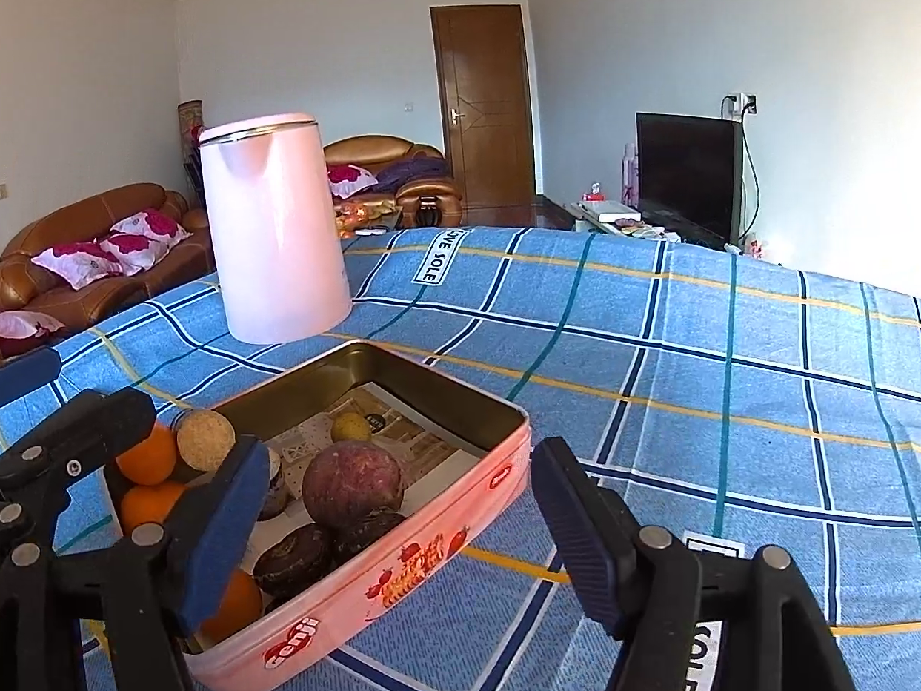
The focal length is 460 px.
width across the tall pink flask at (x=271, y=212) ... 12 cm
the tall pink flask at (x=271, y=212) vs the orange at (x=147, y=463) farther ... The tall pink flask
